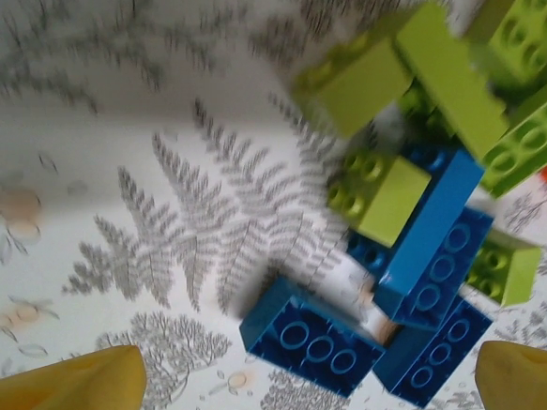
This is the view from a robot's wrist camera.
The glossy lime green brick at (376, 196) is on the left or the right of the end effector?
right

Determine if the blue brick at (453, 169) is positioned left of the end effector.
no

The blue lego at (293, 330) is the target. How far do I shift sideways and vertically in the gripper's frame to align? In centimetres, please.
left 1 centimetre, then down 4 centimetres

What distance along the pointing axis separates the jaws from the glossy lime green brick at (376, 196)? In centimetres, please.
around 6 centimetres

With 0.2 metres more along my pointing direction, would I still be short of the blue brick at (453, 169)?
no

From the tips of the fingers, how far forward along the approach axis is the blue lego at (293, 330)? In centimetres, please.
around 6 centimetres

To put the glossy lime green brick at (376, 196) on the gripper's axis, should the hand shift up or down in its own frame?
up

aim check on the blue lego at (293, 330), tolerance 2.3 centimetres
no

